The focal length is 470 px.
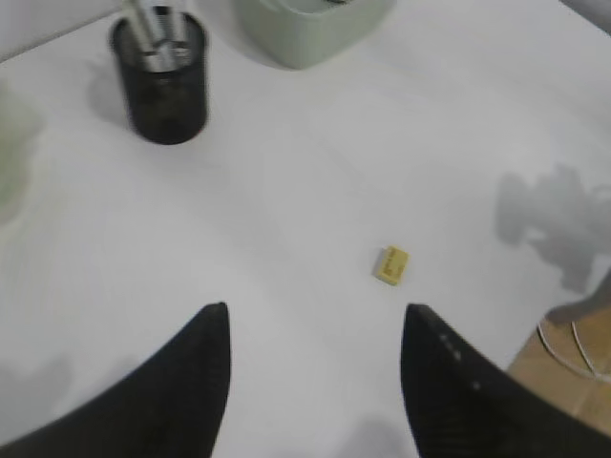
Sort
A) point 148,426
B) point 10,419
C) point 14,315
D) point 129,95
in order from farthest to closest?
point 129,95, point 14,315, point 10,419, point 148,426

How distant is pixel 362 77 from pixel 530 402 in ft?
1.686

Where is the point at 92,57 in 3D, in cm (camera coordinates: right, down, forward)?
(-22.9, -16.5, 50.6)

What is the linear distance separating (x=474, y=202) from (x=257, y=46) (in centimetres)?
30.3

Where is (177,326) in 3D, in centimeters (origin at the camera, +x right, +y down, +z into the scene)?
(-10.7, 9.6, 39.2)

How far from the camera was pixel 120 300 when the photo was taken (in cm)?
39.5

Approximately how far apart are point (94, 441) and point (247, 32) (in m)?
0.554

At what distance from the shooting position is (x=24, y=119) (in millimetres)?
459

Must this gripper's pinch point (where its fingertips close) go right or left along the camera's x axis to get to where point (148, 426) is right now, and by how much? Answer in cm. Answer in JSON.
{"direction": "left", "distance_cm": 2.5}

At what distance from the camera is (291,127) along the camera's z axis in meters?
0.505

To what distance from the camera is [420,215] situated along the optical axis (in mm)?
477

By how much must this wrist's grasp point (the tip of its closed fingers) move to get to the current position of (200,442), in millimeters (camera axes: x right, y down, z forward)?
(-24, 10, -26)

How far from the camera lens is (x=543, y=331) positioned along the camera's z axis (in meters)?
0.439

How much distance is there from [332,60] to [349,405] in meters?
0.380

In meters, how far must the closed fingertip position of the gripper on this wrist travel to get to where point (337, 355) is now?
0.295

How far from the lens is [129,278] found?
40.4 cm

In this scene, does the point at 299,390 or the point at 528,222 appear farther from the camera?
the point at 528,222

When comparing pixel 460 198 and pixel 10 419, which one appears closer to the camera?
pixel 10 419

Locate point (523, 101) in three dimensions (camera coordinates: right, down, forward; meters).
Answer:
(0.264, -0.134, 0.573)

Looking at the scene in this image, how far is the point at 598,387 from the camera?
42.1cm

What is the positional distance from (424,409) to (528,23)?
26.68 inches

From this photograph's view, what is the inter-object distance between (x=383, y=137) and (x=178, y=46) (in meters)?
0.230

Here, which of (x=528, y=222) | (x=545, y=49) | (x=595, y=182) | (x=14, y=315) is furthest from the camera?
(x=545, y=49)

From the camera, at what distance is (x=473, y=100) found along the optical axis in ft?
1.842

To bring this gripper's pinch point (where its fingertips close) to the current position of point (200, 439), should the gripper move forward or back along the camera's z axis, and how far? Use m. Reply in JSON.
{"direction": "back", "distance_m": 0.026}

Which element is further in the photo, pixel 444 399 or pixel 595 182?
pixel 595 182

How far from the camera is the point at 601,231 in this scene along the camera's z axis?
19.76 inches
